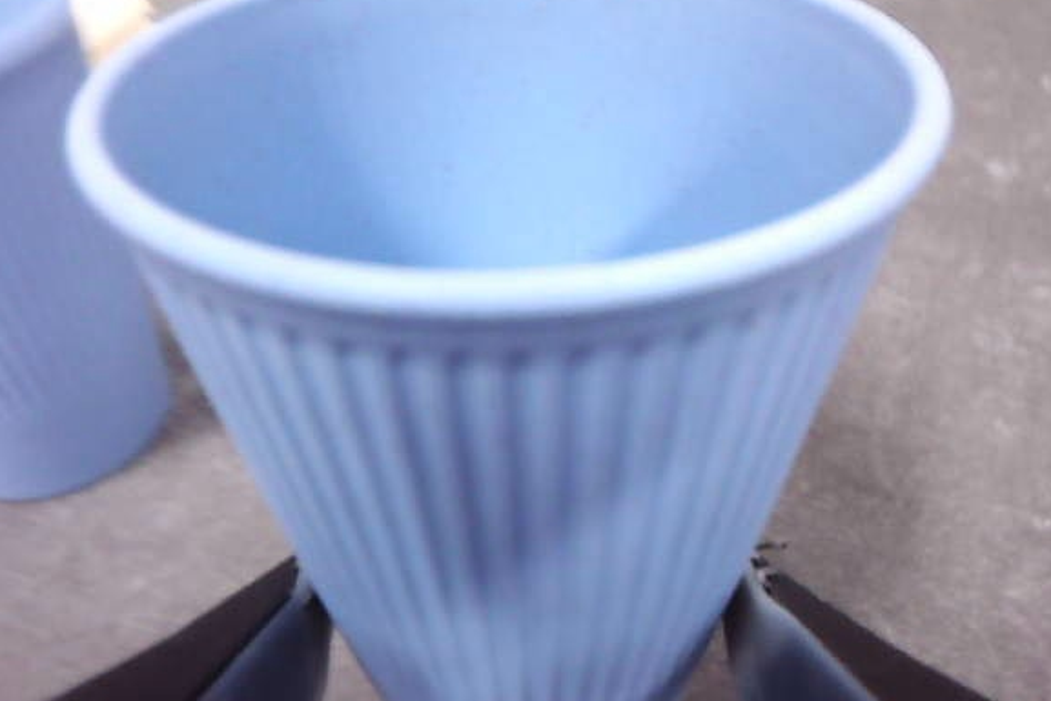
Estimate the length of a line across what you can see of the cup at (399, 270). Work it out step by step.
Physical size ≈ 7.0 cm
Endpoints: (71, 115), (792, 456)
Apparent size = √((792 - 71)² + (456 - 115)²) = 798 px
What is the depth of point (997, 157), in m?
0.313
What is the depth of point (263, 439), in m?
0.071
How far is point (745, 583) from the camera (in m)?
0.117
